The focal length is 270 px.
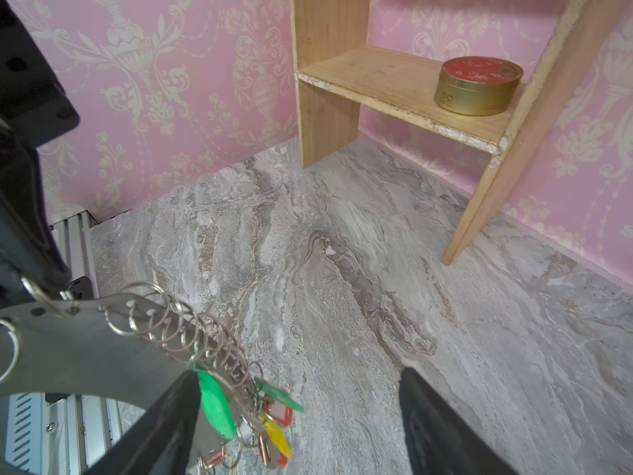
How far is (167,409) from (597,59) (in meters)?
0.591

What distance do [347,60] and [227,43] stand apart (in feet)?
0.959

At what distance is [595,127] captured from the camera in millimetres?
418

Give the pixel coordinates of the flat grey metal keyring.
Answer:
[87,349]

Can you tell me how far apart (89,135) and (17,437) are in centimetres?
50.5

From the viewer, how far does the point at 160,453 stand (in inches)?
2.92

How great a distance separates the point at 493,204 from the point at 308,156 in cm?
39.8

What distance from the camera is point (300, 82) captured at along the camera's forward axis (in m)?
0.538

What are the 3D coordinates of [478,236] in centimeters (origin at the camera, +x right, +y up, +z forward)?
(30.2, 0.3, 52.7)

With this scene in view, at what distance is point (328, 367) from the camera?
0.380 metres

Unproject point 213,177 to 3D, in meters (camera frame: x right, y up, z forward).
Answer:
(-0.267, 0.146, 0.668)

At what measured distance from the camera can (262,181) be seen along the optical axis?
2.130ft

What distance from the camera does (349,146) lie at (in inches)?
29.11

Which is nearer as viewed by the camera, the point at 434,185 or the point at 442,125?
the point at 442,125

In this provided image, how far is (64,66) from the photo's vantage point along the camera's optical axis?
17.86 inches

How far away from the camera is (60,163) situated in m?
0.527

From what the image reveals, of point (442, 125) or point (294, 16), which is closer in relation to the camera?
point (442, 125)

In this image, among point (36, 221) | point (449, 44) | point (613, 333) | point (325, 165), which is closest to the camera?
point (36, 221)
